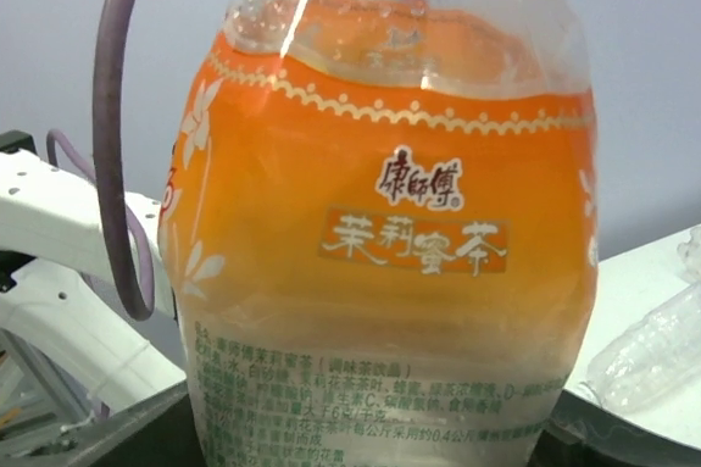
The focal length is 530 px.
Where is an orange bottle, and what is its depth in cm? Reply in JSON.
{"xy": [379, 246], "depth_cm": 6.7}
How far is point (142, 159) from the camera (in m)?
0.634
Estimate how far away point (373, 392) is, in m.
0.075
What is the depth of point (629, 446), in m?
0.073
